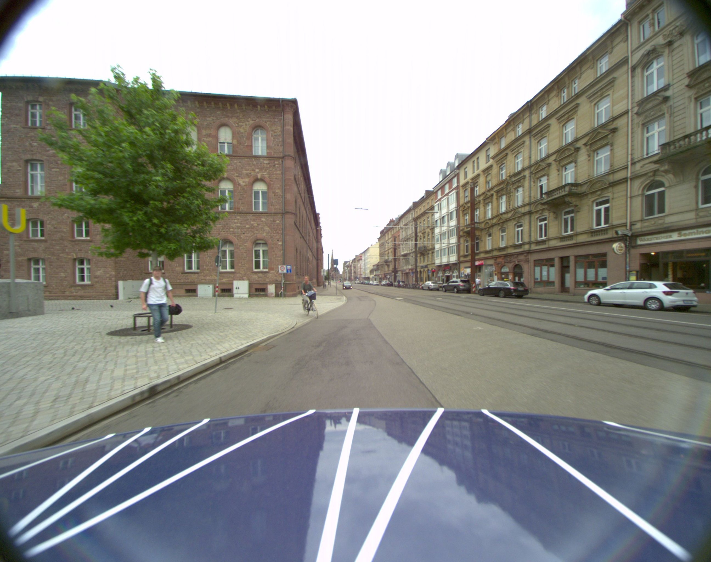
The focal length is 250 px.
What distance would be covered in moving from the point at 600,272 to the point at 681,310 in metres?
7.45

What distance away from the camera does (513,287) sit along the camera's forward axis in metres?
20.4

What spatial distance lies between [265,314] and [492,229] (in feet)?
96.2

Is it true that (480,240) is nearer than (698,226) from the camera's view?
No

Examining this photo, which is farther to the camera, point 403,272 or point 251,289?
point 403,272

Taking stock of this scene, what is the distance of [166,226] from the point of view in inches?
285

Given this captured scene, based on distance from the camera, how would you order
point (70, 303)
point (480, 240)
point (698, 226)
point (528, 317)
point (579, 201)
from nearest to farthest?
1. point (528, 317)
2. point (698, 226)
3. point (70, 303)
4. point (579, 201)
5. point (480, 240)

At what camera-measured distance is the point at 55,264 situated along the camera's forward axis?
680 inches

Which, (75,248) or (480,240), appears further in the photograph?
(480,240)

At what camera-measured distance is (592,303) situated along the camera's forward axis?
1447cm

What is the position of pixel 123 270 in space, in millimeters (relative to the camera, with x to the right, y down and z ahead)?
(-17211, -945, 18399)

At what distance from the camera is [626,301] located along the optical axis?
12.9 meters

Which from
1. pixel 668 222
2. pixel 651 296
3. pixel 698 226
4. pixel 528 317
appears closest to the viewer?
pixel 528 317

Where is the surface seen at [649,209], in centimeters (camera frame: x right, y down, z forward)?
(1877, -473, 1601)

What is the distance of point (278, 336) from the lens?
7717mm

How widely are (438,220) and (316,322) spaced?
40.5m

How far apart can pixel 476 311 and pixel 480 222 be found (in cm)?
2526

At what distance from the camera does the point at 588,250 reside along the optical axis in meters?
19.3

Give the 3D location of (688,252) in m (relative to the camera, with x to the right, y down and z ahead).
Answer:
(20.05, -1.89, 15.07)

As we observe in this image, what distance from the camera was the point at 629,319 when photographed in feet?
30.4

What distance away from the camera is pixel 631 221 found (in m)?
16.6

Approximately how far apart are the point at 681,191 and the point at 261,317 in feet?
78.5

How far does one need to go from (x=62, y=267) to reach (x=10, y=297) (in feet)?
34.0
